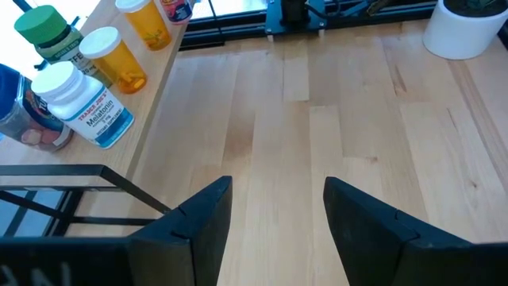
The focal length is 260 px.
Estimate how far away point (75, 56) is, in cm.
28.3
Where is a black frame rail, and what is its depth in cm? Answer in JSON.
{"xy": [62, 215], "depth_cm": 39.0}
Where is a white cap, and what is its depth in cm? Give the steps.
Location: (101, 40)
Edges: (82, 54), (117, 31)
Apparent size = √((117 − 82)² + (54 − 31)²) = 42 px
True size ≈ 4.3 cm
Distance = focal length × true size / apparent size = 260 × 4.3 / 42 = 26.6 cm
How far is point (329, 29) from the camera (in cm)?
52.9
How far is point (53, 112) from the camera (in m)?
0.229
